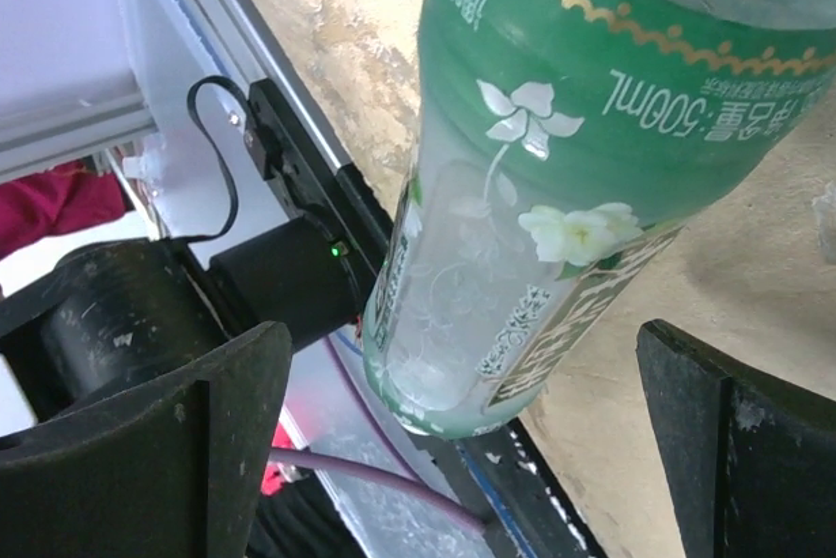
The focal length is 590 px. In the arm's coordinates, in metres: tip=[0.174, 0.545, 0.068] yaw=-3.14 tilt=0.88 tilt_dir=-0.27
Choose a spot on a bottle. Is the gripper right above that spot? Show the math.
Bottle: at (632, 55)
Going straight down, the gripper lands at: (598, 247)
Offset right in the image ≈ 0.042 m
Offset up in the image ≈ 0.083 m
Image right, in the arm's axes = (cos(yaw), sin(yaw)) = (cos(-3.14), sin(-3.14)) = (-1.000, -0.002)
Image up, in the arm's axes = (-sin(yaw), cos(yaw)) = (0.002, -1.000)
Move = offset right × image right + offset up × image up = 0.042 × (-1.000, -0.002) + 0.083 × (0.002, -1.000) = (-0.042, -0.083) m
Target = tip + move = (0.174, 0.545) + (-0.042, -0.083) = (0.132, 0.462) m
Length of the move = √((-0.042)² + (-0.083)²) = 0.093 m
Lined up (within 0.02 m)? 0.093 ≥ 0.02, so no
